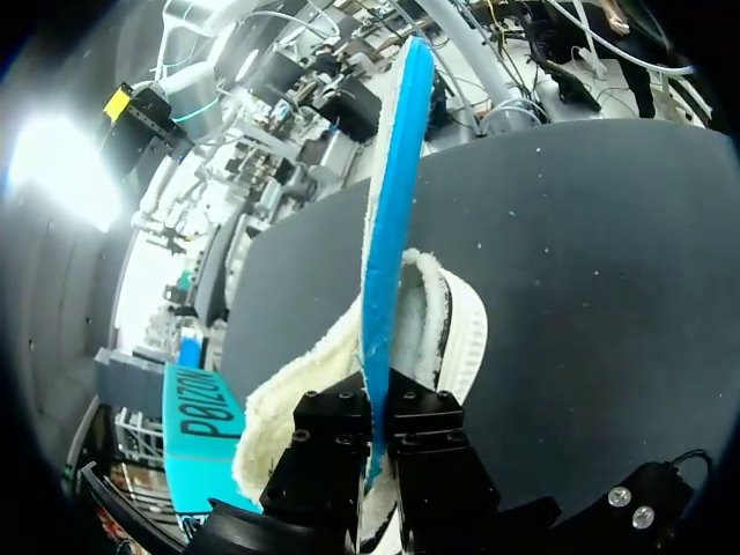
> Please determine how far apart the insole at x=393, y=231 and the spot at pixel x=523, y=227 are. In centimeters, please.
~12.5 cm
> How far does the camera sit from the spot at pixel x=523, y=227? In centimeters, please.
~14.3 cm
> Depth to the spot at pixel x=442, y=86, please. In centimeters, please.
~78.2 cm
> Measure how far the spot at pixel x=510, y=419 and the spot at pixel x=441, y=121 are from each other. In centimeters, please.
~109.1 cm
